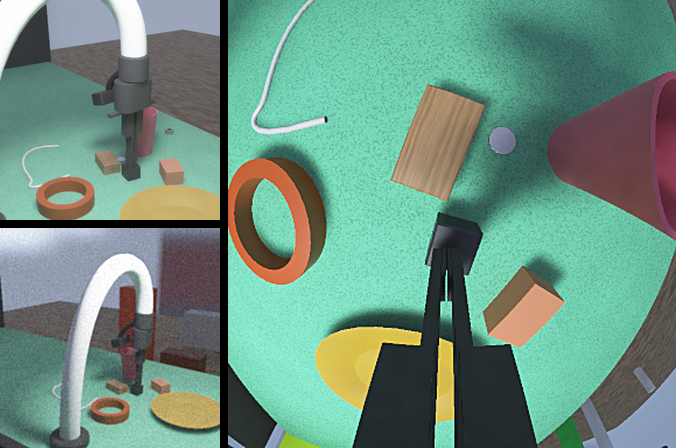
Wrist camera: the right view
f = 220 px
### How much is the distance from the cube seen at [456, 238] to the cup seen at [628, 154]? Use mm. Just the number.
98

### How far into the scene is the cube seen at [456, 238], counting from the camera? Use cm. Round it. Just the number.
13

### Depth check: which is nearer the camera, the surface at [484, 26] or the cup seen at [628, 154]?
cup seen at [628, 154]

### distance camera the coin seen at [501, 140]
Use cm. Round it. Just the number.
14

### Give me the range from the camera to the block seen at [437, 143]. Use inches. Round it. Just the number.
5

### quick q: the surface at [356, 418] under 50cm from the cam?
yes

